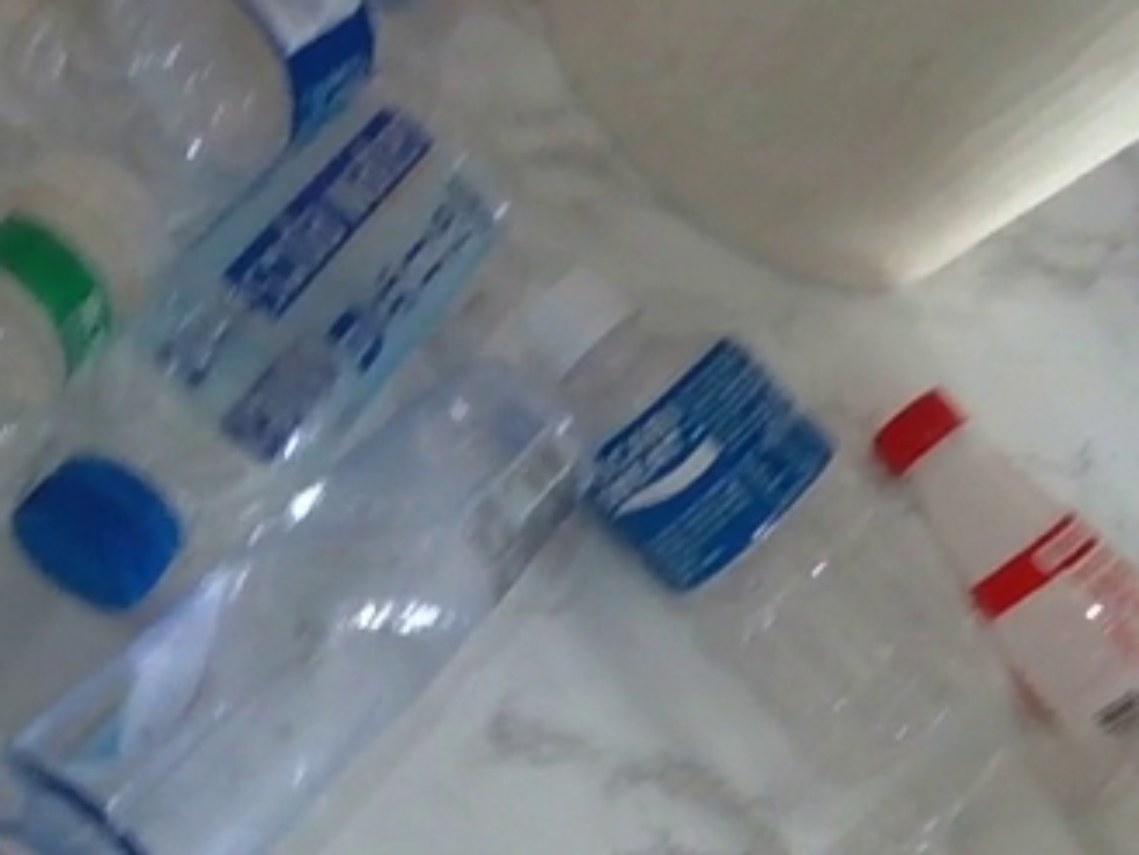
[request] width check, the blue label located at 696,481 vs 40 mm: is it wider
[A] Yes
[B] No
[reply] A
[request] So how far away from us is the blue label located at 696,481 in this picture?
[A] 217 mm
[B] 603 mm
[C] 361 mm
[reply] C
